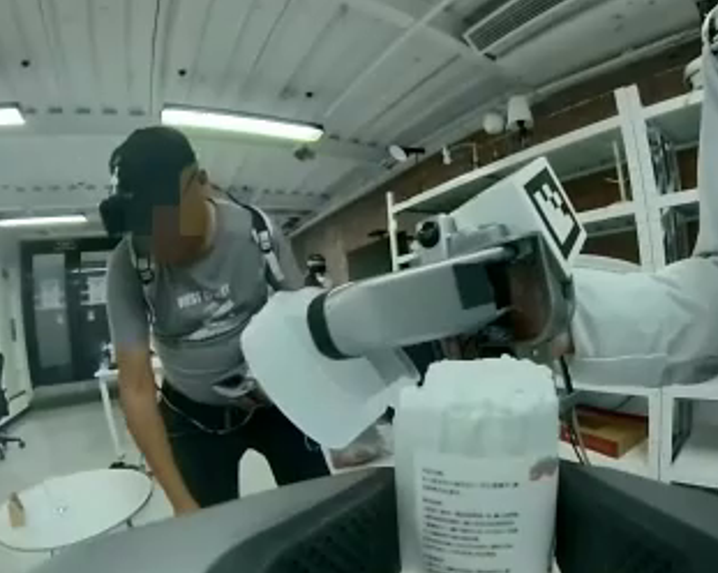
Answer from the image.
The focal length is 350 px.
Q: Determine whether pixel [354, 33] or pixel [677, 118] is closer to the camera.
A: Pixel [677, 118] sits closer.
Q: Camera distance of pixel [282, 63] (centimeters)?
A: I'd estimate 261 cm.
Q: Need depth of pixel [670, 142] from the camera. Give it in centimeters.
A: The camera is 144 cm from pixel [670, 142].
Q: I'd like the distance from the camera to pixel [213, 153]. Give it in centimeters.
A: Approximately 417 cm.
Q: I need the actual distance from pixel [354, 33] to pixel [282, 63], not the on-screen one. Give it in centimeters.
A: roughly 64 cm
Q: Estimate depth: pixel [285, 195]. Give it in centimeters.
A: Around 578 cm.
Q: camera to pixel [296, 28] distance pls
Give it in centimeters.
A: Close to 223 cm.
